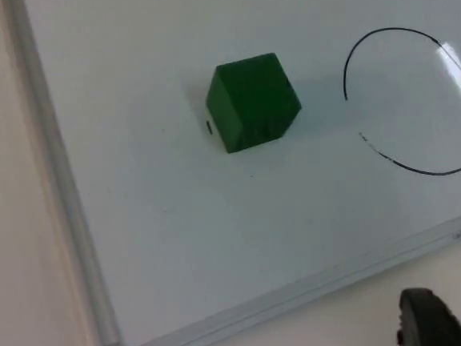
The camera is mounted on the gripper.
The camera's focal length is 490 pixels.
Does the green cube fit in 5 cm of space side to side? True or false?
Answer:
False
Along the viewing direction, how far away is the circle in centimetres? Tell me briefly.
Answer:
From the lens, the circle is about 45.5 cm away.
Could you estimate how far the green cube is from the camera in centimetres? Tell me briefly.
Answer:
From the viewpoint of this photo, the green cube is 34.7 cm away.
